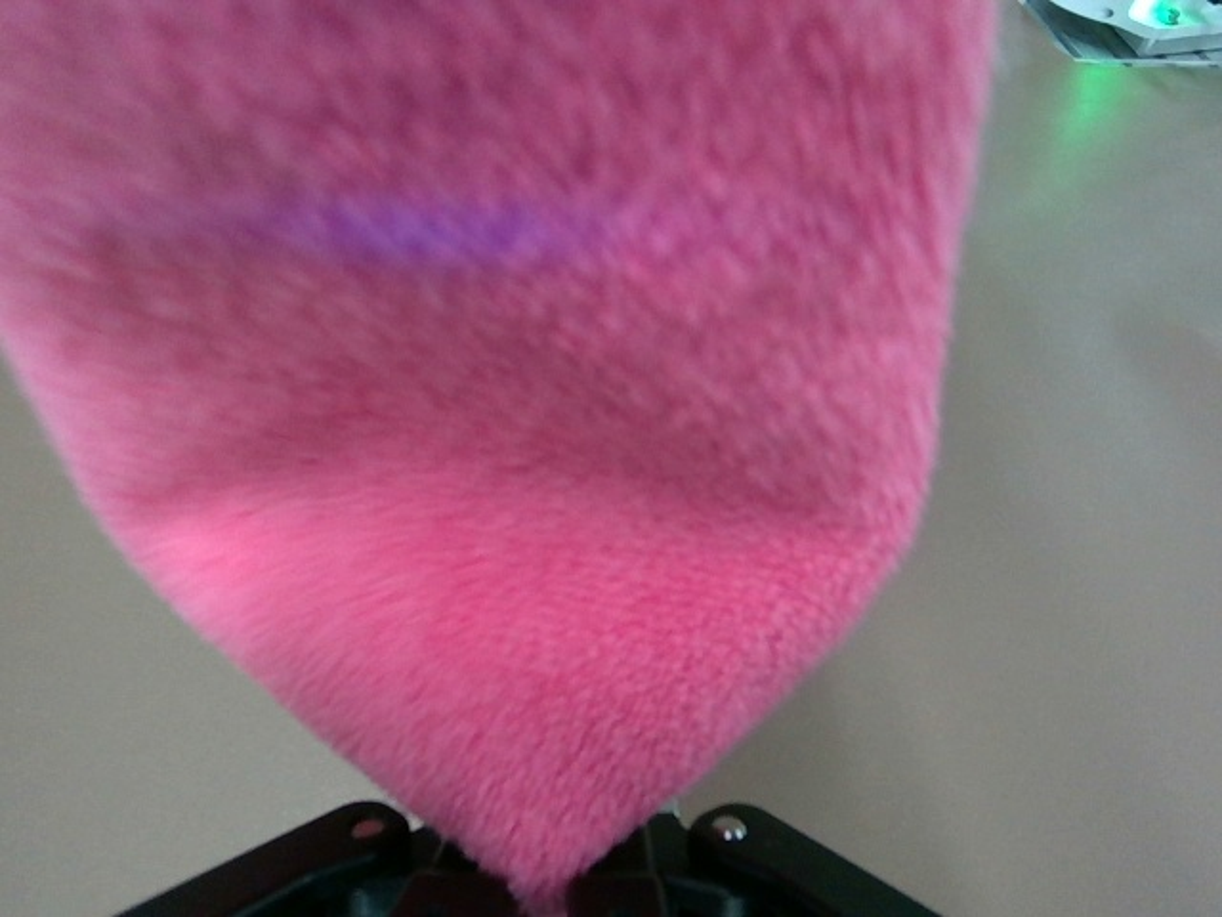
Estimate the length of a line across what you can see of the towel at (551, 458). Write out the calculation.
Actual size ≈ 13.8 cm
Edge pixels: (65, 458), (930, 458)
Apparent size = 930 - 65 = 865 px
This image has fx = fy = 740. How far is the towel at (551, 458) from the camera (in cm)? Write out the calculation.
Distance from the camera = focal length * actual size / apparent size = 740 * 13.8 / 865 = 11.8 cm
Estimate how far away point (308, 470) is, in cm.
11.8
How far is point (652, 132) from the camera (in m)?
0.09
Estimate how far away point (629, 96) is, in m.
0.09
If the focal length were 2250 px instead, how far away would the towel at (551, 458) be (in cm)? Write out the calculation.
Distance from the camera = focal length * actual size / apparent size = 2250 * 13.8 / 865 = 35.9 cm
